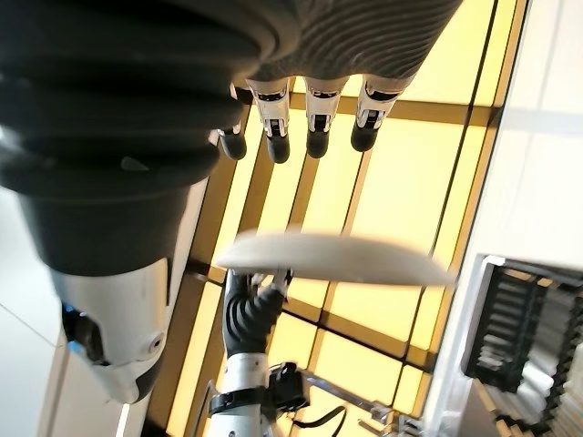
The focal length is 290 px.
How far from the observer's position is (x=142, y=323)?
0.371ft

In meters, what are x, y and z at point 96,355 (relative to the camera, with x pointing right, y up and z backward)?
(-0.072, -0.049, -0.114)

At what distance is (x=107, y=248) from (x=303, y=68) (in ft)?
0.264

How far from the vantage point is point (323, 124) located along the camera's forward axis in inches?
7.03

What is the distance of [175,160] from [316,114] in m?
0.129

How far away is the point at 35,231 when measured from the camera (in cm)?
8.3

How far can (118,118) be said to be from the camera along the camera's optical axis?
2.21 inches

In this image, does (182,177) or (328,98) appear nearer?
(182,177)

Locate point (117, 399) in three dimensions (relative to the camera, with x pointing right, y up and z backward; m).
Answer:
(-0.077, -0.080, -0.138)

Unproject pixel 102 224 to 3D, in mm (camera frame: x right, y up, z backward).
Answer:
(-38, 2, -63)

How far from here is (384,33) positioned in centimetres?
8.3

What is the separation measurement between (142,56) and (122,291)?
0.220ft

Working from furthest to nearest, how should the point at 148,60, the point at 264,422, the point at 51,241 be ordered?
the point at 264,422 → the point at 51,241 → the point at 148,60

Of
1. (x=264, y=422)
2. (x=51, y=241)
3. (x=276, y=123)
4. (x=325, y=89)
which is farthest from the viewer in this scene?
(x=264, y=422)

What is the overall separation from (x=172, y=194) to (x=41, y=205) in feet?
0.098

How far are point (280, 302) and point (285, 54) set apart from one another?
12.00 inches

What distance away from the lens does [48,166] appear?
0.191 ft

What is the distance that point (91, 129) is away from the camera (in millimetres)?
56

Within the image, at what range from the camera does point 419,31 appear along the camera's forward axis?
89mm

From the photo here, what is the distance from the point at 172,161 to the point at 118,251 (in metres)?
0.028

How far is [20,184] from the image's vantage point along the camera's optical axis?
0.220 feet

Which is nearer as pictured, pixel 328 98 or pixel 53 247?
pixel 53 247

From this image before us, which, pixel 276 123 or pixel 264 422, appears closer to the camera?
pixel 276 123
